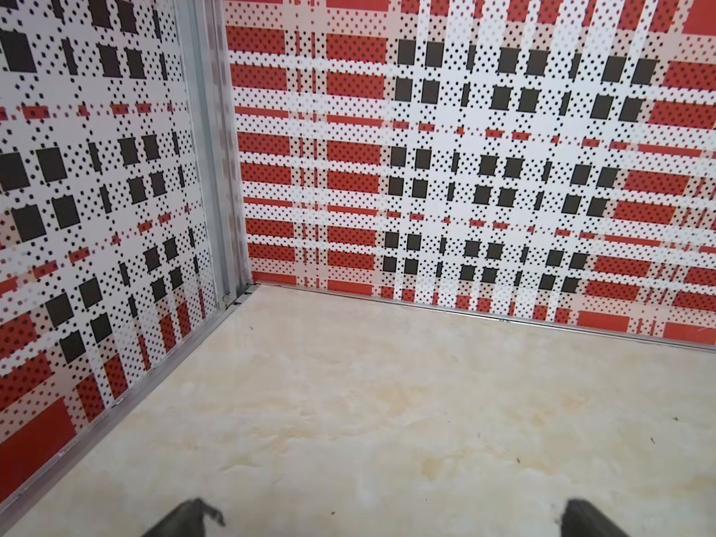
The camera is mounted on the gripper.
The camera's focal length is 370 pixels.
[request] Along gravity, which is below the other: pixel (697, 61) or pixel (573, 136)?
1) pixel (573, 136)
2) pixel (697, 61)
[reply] 1)
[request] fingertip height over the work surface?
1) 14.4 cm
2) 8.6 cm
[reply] 1)
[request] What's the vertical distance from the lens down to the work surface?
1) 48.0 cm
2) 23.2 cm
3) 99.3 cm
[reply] 2)
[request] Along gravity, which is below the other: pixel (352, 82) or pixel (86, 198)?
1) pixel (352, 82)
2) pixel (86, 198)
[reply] 2)
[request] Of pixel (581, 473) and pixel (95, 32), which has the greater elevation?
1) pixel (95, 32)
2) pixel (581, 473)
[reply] 1)
